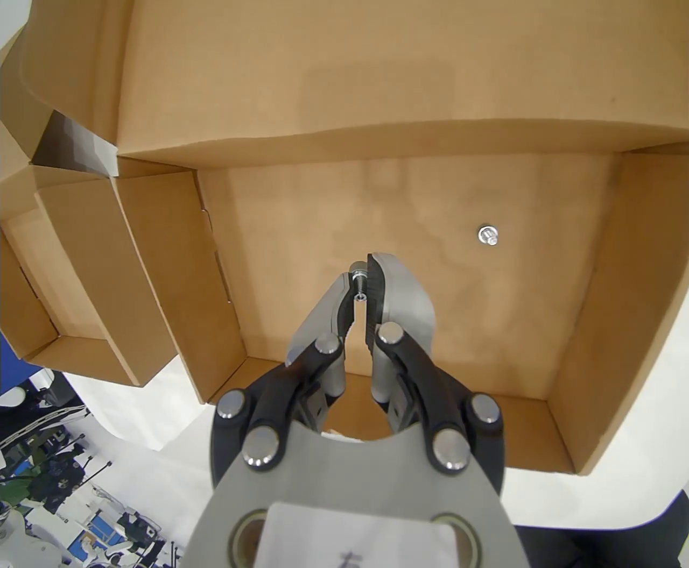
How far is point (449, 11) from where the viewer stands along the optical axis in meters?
0.10

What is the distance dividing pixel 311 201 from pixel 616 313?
0.22m

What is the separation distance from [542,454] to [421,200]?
0.685 ft

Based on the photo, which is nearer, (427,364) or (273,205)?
(427,364)

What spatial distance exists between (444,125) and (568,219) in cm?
11.7

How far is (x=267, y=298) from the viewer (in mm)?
246

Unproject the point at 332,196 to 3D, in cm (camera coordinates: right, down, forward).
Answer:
(-1.6, -5.5, 19.5)

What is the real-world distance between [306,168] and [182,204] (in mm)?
106

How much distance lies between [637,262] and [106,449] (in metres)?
3.83

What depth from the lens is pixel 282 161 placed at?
0.604 feet

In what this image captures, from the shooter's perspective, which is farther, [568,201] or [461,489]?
[568,201]

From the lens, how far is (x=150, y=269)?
178mm

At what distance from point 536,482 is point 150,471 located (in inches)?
127.54

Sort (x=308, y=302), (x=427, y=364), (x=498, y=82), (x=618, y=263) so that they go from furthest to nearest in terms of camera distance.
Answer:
1. (x=308, y=302)
2. (x=618, y=263)
3. (x=498, y=82)
4. (x=427, y=364)

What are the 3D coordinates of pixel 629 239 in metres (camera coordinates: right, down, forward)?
(0.162, -0.017, 0.146)

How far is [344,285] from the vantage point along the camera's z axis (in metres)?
0.12

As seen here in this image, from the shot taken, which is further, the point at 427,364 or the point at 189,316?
the point at 189,316

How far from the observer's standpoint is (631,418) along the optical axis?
0.708ft

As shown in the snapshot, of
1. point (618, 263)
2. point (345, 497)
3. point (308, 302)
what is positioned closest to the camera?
point (345, 497)

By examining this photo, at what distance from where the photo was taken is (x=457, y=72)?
4.11 inches

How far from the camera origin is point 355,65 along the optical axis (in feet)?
0.37

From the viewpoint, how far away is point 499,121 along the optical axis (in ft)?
0.35

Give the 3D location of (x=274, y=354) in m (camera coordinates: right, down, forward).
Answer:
(-0.085, 0.092, 0.273)
